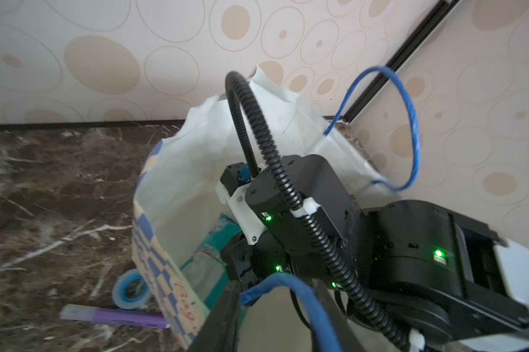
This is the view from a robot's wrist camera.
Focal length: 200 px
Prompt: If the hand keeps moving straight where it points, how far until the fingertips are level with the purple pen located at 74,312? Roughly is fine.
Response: 9 centimetres

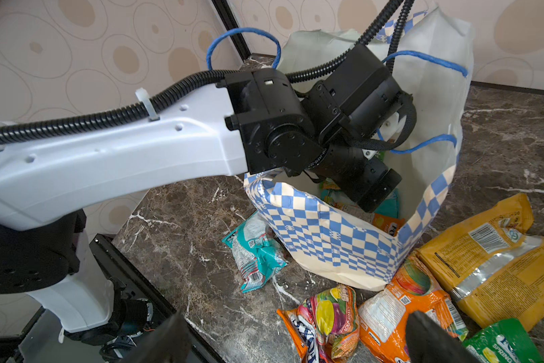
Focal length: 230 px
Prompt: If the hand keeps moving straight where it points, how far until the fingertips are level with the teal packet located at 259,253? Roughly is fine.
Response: 27 centimetres

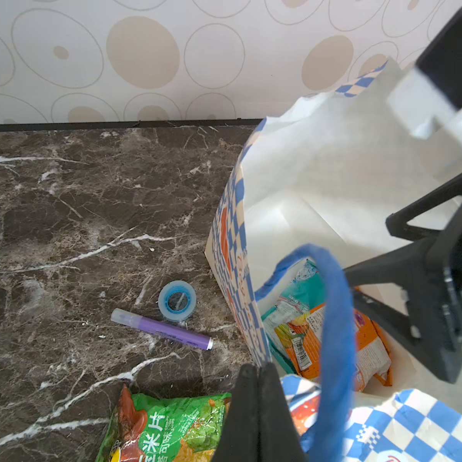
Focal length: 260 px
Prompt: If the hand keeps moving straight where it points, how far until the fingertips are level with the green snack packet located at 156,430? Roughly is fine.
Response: 9 centimetres

